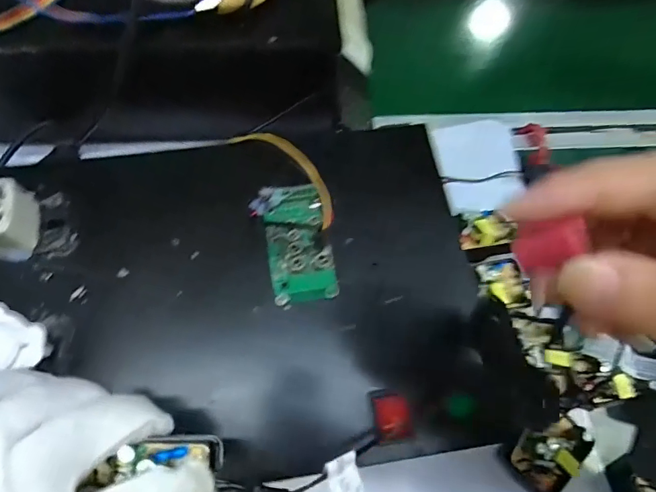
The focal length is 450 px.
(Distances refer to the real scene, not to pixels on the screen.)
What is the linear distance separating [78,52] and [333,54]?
0.176m

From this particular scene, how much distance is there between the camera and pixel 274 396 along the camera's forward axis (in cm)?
46.4

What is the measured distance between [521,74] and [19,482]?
766 mm

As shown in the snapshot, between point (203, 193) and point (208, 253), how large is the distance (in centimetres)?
6.3

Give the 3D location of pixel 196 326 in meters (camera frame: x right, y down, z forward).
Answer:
(-0.138, 0.085, 0.463)

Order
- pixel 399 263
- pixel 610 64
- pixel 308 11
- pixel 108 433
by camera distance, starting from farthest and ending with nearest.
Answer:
pixel 610 64 → pixel 399 263 → pixel 308 11 → pixel 108 433

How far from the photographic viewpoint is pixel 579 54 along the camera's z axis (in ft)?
2.121

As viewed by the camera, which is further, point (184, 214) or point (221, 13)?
point (184, 214)

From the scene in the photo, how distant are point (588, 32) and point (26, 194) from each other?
714 millimetres

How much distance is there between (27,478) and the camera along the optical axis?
13.0 centimetres

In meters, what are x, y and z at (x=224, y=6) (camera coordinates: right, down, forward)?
(-0.067, -0.155, 0.288)

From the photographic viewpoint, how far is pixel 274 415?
46.1 cm

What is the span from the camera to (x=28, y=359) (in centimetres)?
22.7

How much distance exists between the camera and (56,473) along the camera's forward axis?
0.445 feet

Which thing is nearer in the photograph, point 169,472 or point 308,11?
point 169,472

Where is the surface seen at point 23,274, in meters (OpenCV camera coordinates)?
(-0.196, 0.018, 0.277)

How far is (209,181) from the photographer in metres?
0.454

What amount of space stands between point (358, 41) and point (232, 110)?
13.7 centimetres

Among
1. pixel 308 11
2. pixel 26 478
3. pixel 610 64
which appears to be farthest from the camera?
pixel 610 64

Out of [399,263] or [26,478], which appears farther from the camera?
[399,263]

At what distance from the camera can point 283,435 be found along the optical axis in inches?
17.98

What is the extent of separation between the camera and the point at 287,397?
18.28 inches

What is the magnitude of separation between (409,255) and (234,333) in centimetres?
19.9
